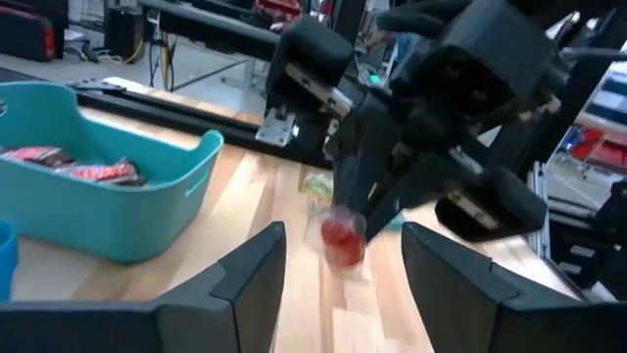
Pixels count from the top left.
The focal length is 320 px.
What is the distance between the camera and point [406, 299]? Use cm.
30.1
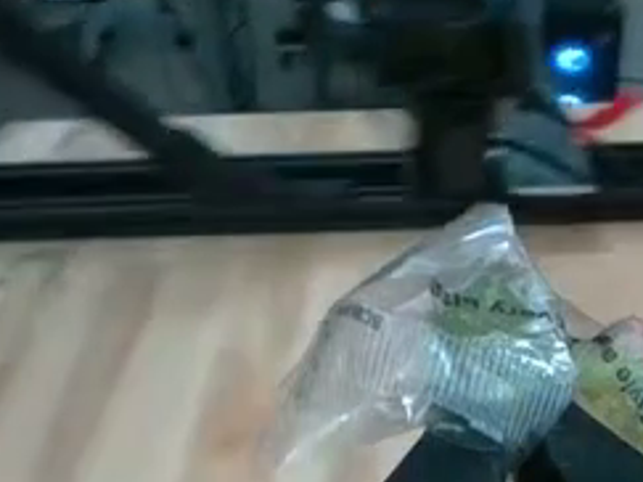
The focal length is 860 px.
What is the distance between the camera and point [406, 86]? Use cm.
49.2
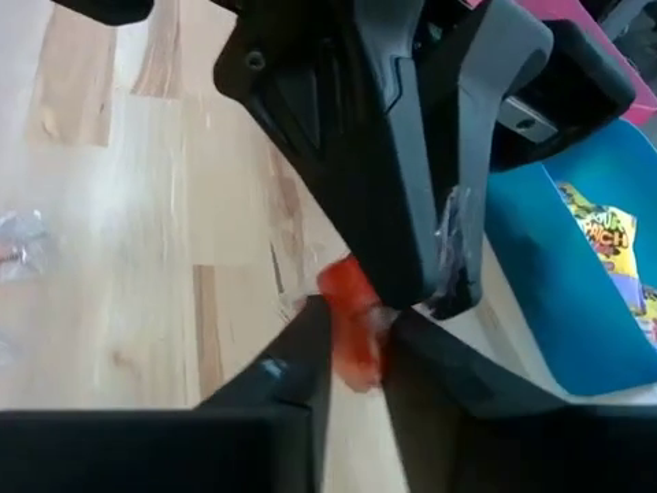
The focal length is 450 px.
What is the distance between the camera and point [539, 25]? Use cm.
11.5
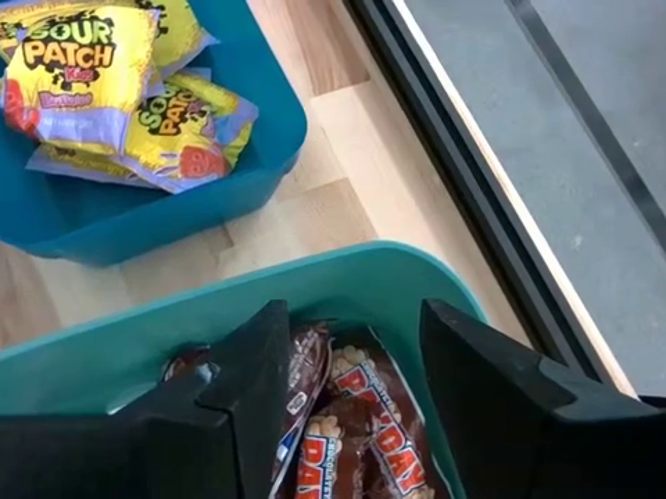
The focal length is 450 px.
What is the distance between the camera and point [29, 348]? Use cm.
13.5
